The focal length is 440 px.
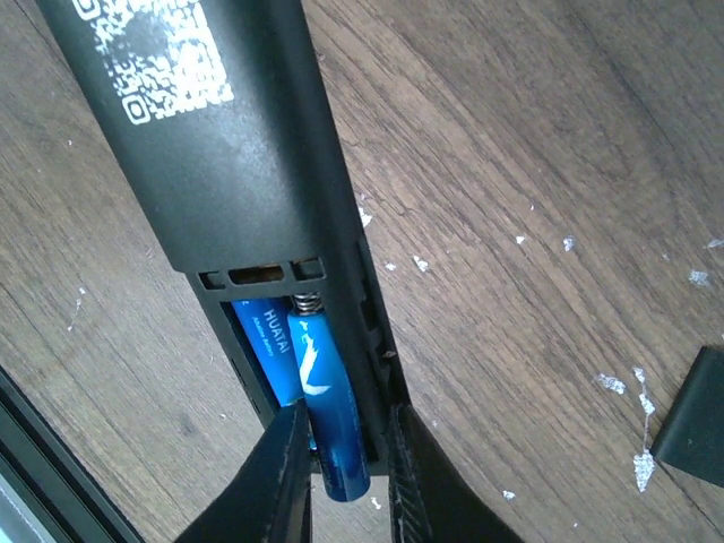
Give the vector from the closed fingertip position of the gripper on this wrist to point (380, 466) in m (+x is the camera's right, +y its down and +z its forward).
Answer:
(0.003, 0.012, 0.009)

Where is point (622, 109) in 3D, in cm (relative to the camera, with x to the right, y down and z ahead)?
(12.6, -7.8, 21.0)

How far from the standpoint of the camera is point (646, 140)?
0.21 meters

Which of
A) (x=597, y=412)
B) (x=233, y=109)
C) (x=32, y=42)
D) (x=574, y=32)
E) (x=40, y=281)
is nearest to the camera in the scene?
(x=233, y=109)

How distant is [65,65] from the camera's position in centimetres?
26.1

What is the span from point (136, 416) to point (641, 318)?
0.31 meters

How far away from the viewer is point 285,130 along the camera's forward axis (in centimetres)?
6.4

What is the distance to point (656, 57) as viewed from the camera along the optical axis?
0.671 feet

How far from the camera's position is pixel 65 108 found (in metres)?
0.27

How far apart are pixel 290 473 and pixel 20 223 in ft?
1.01

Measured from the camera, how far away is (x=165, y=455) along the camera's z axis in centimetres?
28.8

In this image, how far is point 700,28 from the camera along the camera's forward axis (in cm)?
20.0

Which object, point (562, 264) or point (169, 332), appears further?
point (169, 332)

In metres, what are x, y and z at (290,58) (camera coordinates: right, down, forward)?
(-0.010, -0.030, 0.061)

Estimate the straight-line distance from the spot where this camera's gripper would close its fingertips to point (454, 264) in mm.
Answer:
153

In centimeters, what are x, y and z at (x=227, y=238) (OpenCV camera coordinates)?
(-2.2, -0.6, 7.4)

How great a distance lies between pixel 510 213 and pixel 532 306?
0.05m

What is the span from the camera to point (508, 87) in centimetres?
21.8

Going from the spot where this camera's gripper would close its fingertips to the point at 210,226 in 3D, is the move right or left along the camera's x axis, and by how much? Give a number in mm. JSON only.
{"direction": "left", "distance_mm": 26}

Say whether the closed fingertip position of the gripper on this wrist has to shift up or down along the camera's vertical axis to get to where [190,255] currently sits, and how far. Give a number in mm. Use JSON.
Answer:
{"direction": "up", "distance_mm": 37}

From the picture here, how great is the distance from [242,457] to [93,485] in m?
0.12

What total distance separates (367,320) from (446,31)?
0.19m

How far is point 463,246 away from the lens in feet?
0.77

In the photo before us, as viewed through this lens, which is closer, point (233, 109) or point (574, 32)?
point (233, 109)

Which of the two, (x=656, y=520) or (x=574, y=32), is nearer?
(x=574, y=32)

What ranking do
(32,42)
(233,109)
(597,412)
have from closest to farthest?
(233,109), (597,412), (32,42)

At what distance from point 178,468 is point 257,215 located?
10.95 inches
